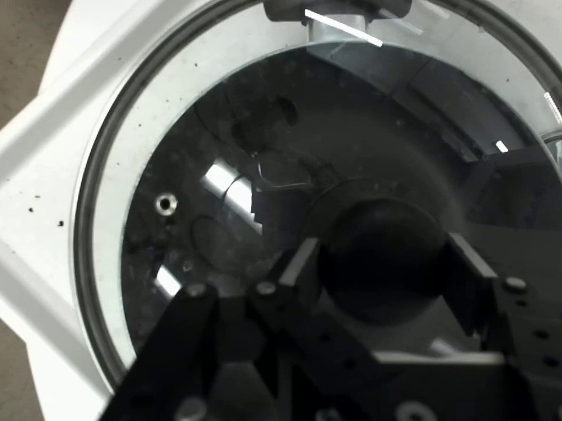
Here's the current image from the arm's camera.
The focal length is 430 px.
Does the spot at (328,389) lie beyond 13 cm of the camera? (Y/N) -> N.
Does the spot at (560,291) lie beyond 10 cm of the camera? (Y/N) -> Y.
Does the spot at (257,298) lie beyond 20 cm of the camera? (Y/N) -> N.
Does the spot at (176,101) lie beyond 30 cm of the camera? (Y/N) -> N.
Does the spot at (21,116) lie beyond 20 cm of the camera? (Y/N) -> Y.
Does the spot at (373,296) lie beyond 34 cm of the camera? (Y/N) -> N.
